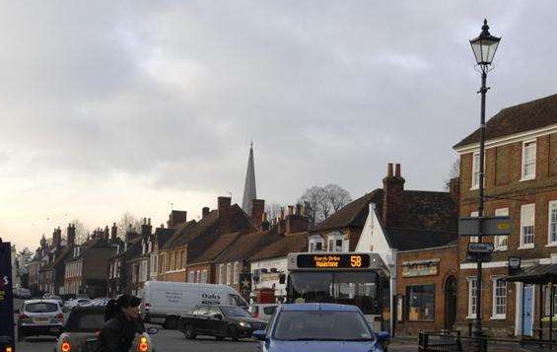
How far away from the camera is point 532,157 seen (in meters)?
45.3

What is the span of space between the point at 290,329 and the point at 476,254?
681 centimetres

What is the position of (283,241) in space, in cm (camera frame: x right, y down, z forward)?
(41, 534, 7847)

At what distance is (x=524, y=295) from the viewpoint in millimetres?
43766

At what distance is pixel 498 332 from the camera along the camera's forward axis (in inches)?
1750

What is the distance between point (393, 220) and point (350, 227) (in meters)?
6.03

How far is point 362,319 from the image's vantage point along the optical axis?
15.2m

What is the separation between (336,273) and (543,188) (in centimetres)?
2112

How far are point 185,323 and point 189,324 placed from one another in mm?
519

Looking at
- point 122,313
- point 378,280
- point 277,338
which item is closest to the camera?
point 122,313

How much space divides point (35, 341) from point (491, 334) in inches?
814

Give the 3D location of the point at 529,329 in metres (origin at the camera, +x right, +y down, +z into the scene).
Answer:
(11.38, 6.96, 43.11)

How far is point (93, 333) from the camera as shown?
17.5 metres

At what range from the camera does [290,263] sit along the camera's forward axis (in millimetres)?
26252

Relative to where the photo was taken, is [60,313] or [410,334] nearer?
[60,313]

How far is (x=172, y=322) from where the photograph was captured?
5257cm

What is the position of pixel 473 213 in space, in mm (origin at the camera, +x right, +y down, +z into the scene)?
(10025, 1928, 49165)

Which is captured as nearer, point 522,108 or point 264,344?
point 264,344

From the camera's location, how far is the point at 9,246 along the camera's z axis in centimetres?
2050

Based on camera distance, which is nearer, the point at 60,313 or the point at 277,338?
the point at 277,338

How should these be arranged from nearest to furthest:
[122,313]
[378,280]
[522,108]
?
[122,313]
[378,280]
[522,108]

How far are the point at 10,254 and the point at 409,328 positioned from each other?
35321mm

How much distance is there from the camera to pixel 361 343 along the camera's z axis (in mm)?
14377
